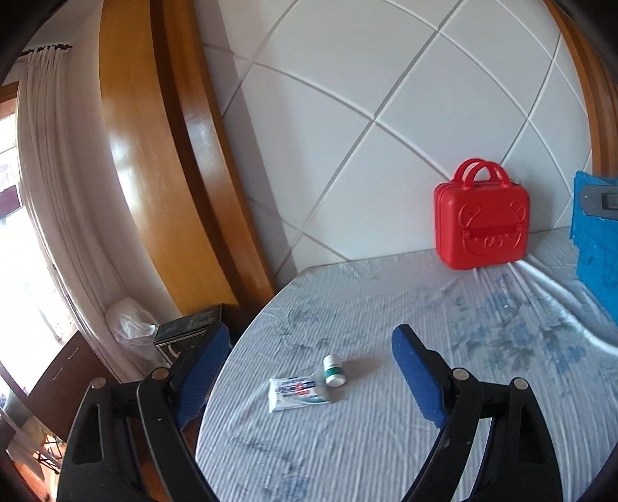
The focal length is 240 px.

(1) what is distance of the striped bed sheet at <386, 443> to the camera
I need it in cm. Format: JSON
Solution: {"value_cm": 26.7}
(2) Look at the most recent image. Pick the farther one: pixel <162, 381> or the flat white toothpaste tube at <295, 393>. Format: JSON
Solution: {"value": "flat white toothpaste tube at <295, 393>"}
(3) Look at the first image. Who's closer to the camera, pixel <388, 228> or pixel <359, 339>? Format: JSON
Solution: {"value": "pixel <359, 339>"}
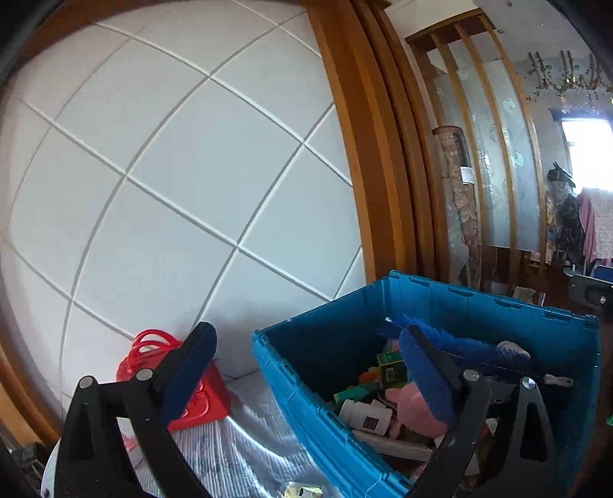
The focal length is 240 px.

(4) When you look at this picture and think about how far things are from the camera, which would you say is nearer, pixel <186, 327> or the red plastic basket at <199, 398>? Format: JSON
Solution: {"value": "red plastic basket at <199, 398>"}
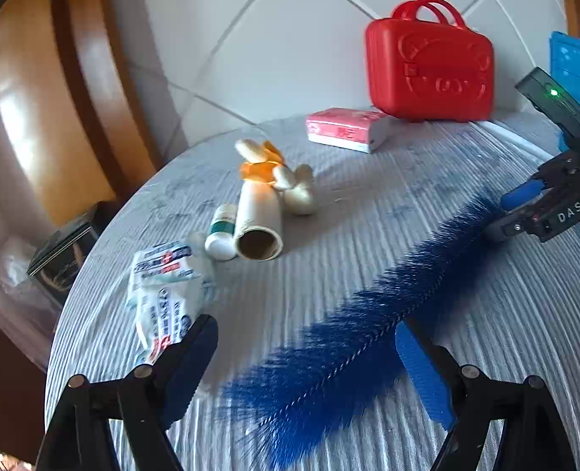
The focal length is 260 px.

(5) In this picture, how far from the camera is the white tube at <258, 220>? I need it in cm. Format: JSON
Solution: {"value_cm": 23.2}
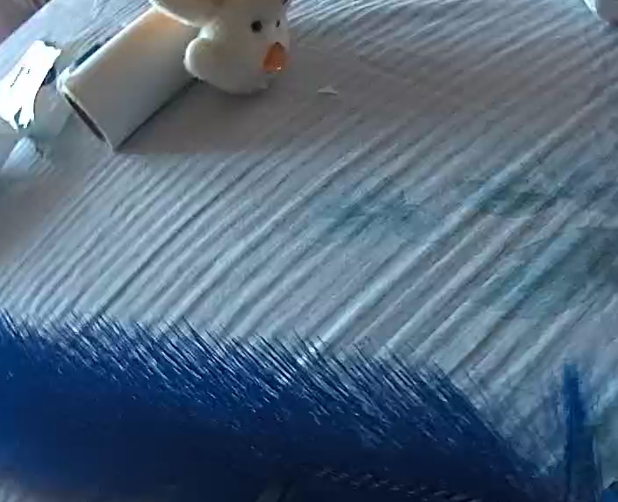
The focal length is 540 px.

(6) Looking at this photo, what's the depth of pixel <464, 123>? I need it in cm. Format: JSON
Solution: {"value_cm": 20.3}
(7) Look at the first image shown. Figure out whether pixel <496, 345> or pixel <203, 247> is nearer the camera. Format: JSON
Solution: {"value": "pixel <496, 345>"}
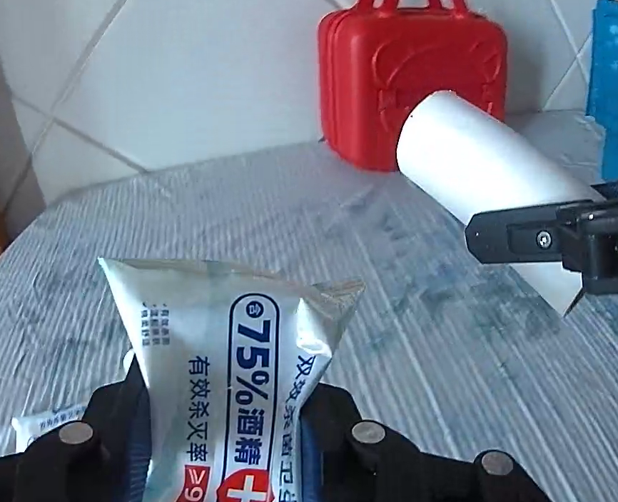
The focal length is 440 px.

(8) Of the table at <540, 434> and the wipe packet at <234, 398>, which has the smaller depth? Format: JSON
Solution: {"value": "wipe packet"}
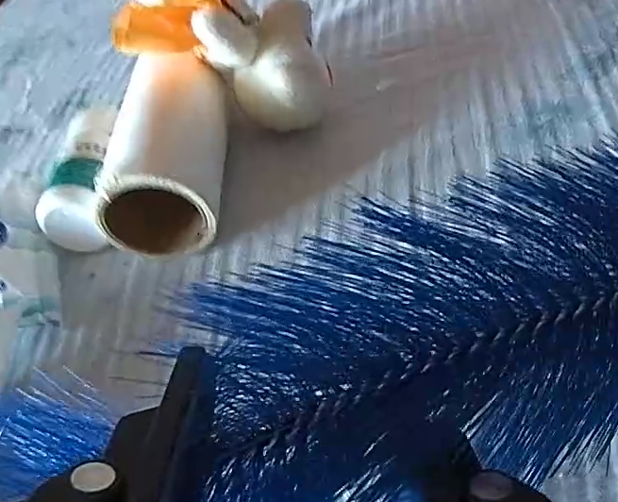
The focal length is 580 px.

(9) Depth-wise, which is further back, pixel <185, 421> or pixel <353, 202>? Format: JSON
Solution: {"value": "pixel <353, 202>"}
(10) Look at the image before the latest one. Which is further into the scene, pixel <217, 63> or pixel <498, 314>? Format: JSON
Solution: {"value": "pixel <217, 63>"}
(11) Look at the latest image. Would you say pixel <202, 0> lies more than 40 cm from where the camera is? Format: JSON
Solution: {"value": false}
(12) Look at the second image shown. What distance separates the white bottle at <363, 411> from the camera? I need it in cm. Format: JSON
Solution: {"value_cm": 28.8}
